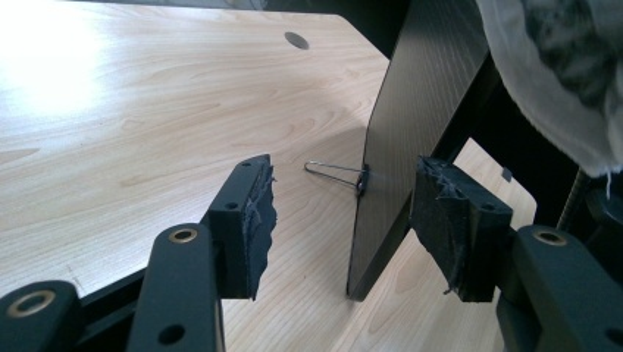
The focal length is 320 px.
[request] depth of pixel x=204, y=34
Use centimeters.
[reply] 44.1
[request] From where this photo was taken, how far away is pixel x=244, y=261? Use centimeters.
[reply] 7.8
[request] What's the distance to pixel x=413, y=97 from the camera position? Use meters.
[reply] 0.248
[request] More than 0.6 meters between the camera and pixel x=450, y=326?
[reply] no
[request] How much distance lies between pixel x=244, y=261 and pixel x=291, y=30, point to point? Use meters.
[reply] 0.578
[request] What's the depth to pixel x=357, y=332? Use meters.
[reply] 0.276
